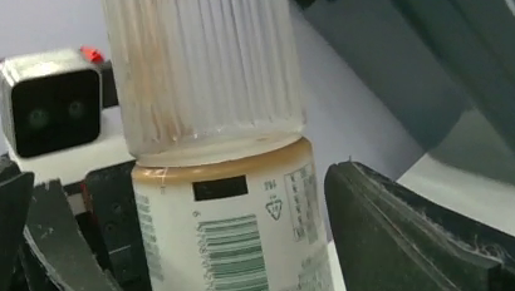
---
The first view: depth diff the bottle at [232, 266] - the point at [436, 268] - 2 inches
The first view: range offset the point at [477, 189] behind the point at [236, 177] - 21 inches
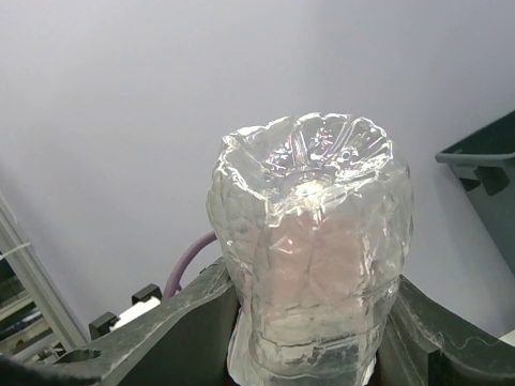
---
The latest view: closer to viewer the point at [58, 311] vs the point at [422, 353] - The point at [422, 353]
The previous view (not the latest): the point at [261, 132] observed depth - 6 inches
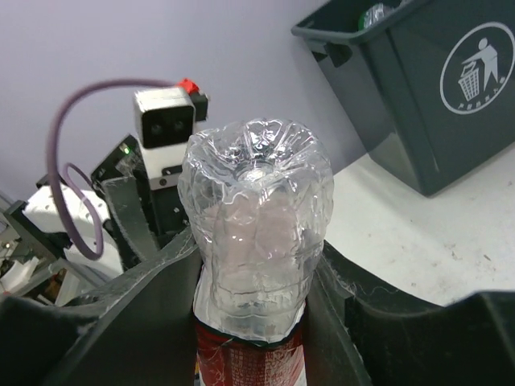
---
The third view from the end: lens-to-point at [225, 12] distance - 6 inches
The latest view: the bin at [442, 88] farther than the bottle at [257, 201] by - 16 inches
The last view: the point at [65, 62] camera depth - 25 inches
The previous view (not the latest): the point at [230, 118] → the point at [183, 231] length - 8 inches
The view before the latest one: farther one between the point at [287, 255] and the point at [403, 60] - The point at [403, 60]
